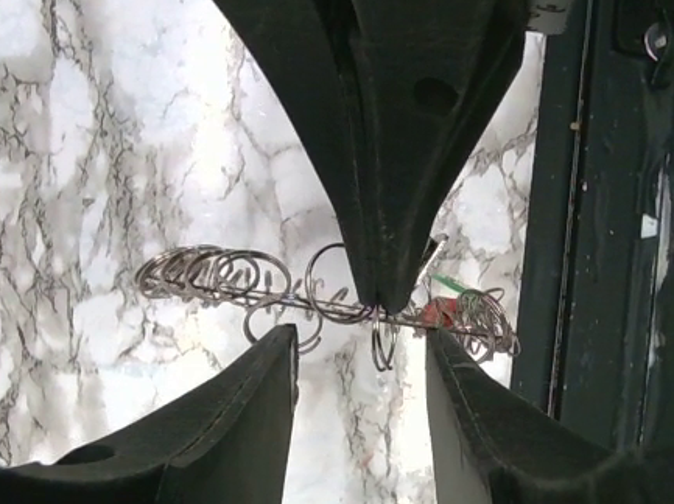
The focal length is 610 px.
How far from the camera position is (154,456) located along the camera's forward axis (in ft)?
0.243

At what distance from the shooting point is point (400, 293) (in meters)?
0.162

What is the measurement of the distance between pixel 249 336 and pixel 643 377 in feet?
0.886

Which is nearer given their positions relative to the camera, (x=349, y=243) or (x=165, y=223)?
(x=349, y=243)

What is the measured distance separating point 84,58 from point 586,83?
32.5cm

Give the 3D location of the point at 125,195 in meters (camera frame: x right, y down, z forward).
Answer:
(-0.125, -0.034, 0.373)

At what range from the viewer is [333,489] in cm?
38.2

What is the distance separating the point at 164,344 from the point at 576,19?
34.9 cm

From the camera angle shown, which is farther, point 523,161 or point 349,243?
point 523,161

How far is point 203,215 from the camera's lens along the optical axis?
37.8 cm

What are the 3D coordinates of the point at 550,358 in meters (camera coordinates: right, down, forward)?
(0.144, 0.072, 0.402)

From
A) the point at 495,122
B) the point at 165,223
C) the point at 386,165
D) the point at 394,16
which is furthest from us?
the point at 495,122

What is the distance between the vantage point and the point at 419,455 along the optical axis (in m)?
0.389

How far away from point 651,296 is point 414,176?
0.353 metres

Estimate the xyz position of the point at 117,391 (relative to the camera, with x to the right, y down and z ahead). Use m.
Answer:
(-0.130, 0.083, 0.370)

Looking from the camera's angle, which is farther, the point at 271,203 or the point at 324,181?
the point at 271,203

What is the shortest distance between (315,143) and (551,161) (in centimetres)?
32.2

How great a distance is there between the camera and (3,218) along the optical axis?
366mm

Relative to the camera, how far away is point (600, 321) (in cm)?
40.5

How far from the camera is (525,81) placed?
0.403 metres

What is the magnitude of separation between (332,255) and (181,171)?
105mm

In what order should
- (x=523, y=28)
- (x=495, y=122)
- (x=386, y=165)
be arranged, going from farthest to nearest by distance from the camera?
1. (x=495, y=122)
2. (x=523, y=28)
3. (x=386, y=165)

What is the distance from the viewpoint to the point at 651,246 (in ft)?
1.347
